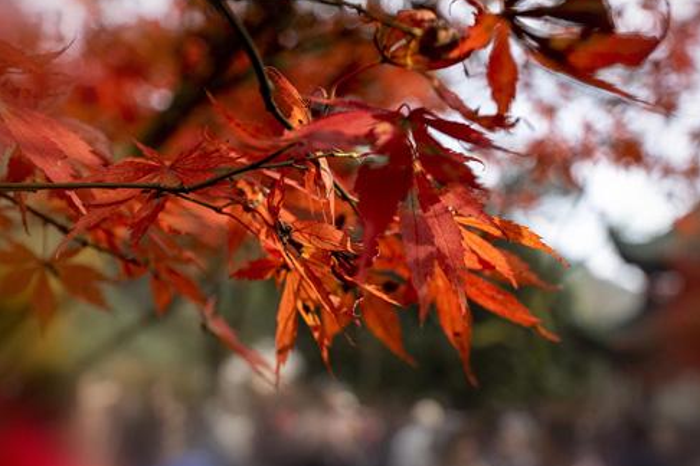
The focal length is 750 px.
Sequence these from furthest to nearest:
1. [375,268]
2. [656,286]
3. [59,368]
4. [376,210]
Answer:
[656,286] > [59,368] > [375,268] > [376,210]

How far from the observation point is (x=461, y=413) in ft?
19.6

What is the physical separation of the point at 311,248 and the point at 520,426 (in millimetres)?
6995

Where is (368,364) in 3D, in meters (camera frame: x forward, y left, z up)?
(5.24, -0.13, -0.92)

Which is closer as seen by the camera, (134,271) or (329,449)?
(134,271)

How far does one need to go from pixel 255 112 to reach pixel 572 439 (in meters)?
8.14

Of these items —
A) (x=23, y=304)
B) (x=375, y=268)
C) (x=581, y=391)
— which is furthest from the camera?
(x=581, y=391)

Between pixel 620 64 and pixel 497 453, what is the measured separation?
25.9 ft

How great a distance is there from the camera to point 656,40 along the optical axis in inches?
19.6

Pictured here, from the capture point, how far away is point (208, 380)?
10.2 meters

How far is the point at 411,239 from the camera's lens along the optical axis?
0.51 m

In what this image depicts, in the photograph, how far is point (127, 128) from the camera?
105 inches

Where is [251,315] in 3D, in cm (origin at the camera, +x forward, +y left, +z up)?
(719, 94, -79)

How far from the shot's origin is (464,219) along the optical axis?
2.03ft

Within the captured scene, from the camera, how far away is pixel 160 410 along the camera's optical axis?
1121cm

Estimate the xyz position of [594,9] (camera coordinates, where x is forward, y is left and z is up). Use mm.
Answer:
(505, -163, 150)

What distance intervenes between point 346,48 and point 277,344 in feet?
5.43

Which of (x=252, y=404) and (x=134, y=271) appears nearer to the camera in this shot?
(x=134, y=271)

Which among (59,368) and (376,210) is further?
(59,368)

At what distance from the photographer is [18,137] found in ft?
1.97

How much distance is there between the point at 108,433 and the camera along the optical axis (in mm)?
9670

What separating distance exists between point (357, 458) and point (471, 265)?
738cm

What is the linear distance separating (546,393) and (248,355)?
6.16m
